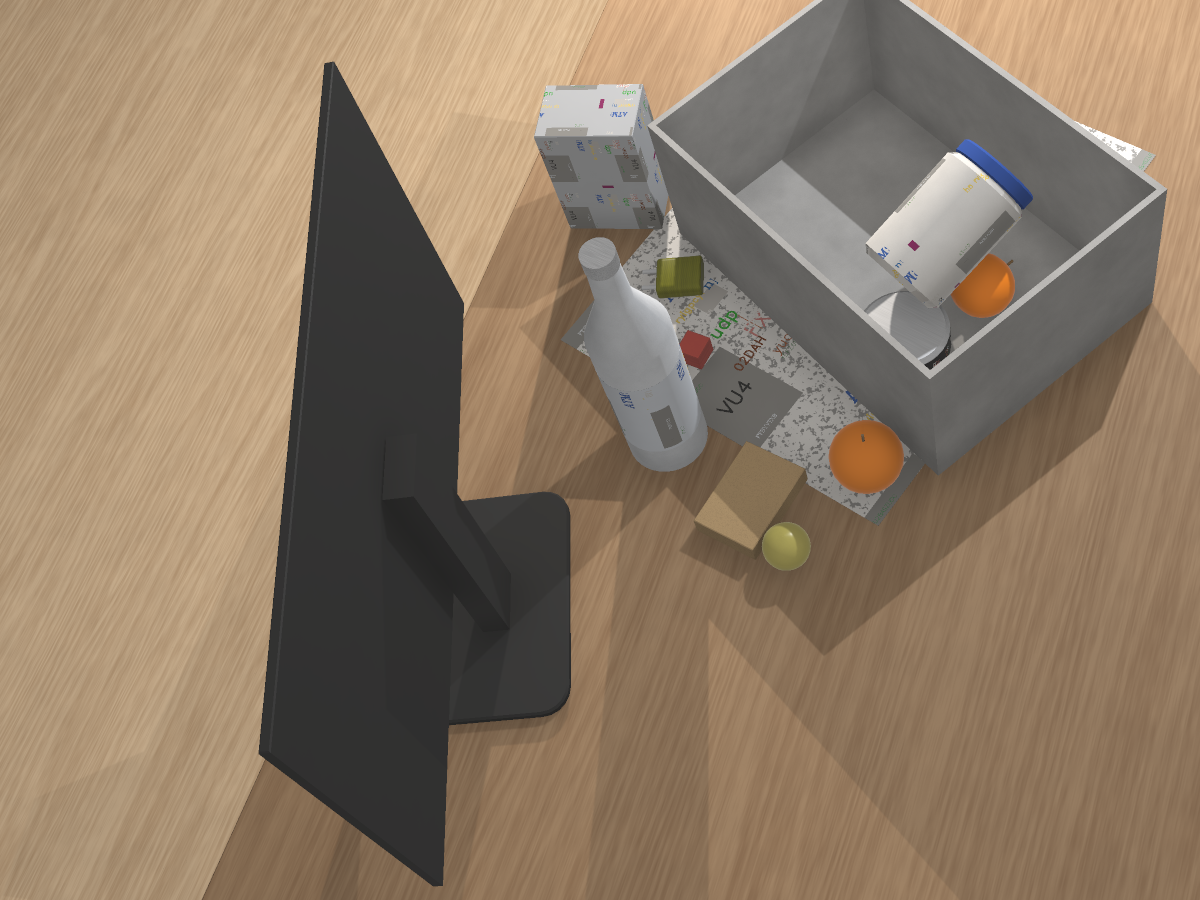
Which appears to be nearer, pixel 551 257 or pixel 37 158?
pixel 551 257

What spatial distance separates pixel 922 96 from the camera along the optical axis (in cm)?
156.5

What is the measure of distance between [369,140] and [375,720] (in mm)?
469

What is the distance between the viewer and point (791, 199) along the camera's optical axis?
5.262 ft

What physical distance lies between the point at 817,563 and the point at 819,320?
8.51 inches

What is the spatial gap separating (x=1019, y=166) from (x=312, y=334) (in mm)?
727

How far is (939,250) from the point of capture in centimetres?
139.3

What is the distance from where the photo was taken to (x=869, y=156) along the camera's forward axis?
160.8cm

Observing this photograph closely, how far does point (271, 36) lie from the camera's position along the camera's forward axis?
304.0cm

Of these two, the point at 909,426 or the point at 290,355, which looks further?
the point at 290,355

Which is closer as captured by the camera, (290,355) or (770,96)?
(770,96)

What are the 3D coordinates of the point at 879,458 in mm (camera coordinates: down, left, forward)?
(7, -243, 1387)

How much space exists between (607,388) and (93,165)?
192.4 centimetres

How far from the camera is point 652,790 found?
135.0cm

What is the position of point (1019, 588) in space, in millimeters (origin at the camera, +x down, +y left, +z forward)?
(118, -358, 1362)

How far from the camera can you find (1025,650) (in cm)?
133.5

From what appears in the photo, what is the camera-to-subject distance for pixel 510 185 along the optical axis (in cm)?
273.4
